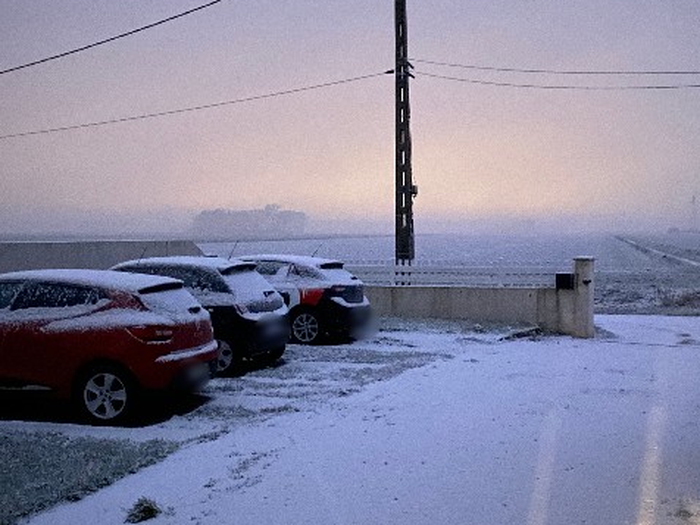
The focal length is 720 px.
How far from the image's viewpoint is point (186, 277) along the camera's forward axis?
10189mm

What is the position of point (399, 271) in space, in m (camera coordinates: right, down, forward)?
(1.15, 0.21, 16.84)

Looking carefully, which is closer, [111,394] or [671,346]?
[111,394]

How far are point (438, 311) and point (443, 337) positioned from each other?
7.21 ft

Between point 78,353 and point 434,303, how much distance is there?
985 centimetres

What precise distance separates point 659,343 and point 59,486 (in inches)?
435

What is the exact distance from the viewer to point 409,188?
59.1 feet

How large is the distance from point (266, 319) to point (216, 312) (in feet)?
2.27

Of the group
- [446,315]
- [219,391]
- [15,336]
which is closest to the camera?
[15,336]

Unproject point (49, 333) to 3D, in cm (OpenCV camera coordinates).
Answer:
(-304, 71, 750)

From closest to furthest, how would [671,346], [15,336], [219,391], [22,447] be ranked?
1. [22,447]
2. [15,336]
3. [219,391]
4. [671,346]

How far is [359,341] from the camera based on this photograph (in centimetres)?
1335

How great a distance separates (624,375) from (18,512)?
25.4 feet

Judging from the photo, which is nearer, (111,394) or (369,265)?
(111,394)

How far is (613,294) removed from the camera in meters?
28.3

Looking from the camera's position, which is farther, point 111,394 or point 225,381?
point 225,381

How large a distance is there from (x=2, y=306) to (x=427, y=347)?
23.1ft

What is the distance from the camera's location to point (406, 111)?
17.8m

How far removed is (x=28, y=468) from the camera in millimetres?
5883

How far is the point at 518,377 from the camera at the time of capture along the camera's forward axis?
979 cm

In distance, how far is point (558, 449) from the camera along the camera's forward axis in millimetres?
6238

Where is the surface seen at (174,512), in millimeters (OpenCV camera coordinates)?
(-1182, 1687, 4954)

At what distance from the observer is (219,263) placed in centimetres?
1028
